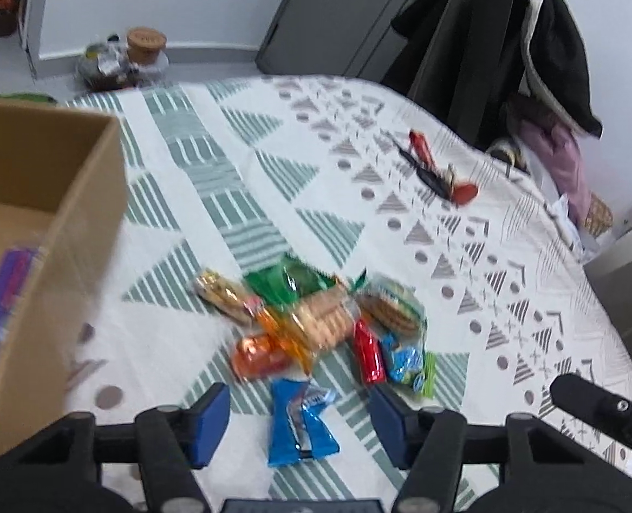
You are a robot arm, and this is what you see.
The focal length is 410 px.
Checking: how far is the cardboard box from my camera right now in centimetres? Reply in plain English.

The z-distance from the camera to the cardboard box is 14.3 centimetres.

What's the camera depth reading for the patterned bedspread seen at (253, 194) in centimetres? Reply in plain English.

From where the picture was taken, the patterned bedspread seen at (253, 194) is about 37.5 centimetres away.

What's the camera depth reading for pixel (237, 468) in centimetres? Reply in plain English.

Pixel (237, 468) has a depth from the camera of 20.6 centimetres.

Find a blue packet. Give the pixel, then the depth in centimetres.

(301, 421), 22.4 centimetres

